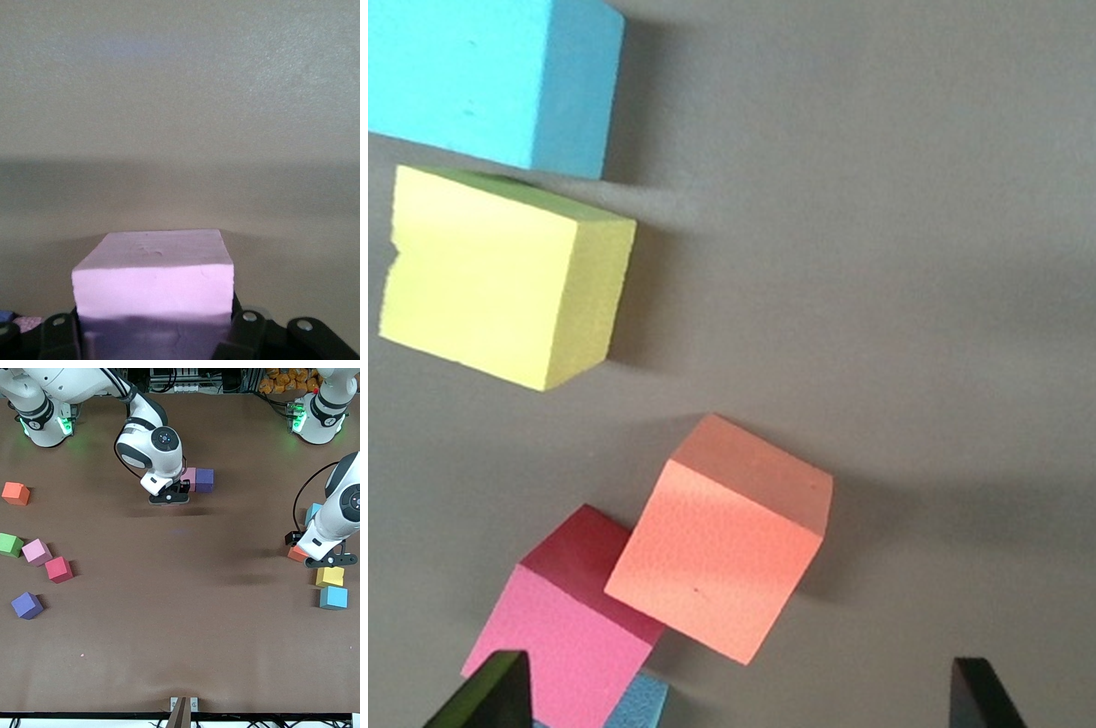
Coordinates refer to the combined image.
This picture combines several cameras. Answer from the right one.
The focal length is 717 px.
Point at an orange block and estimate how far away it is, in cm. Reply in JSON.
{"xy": [720, 537], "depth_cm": 24.9}
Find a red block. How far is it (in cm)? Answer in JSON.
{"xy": [562, 623], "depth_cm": 27.0}
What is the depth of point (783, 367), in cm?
29.2
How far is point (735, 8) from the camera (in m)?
0.257
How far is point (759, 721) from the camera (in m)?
0.343
